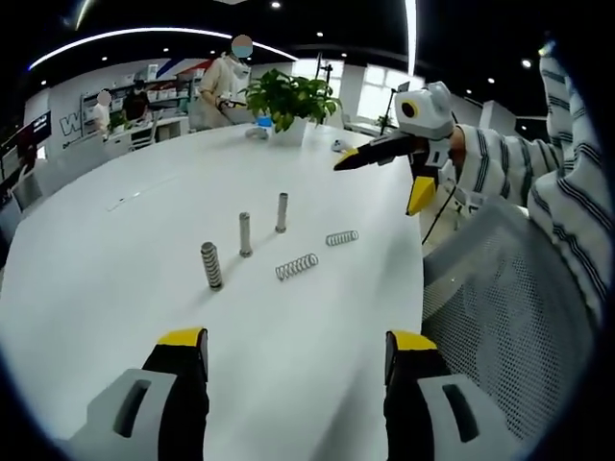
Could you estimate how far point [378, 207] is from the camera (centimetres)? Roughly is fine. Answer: 41
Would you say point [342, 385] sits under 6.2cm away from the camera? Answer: no
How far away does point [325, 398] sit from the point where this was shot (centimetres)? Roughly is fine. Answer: 13
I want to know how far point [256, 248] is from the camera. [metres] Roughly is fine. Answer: 0.26
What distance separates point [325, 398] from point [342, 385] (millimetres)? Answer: 19
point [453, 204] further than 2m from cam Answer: yes
